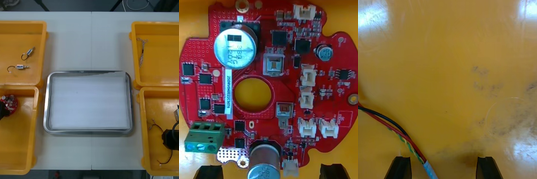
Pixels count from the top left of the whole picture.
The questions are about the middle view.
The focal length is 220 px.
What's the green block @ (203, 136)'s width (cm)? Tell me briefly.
The real width of the green block @ (203, 136) is roughly 1.8 cm.
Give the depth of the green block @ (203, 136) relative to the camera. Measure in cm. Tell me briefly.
The green block @ (203, 136) appears at a camera distance of 10.3 cm.
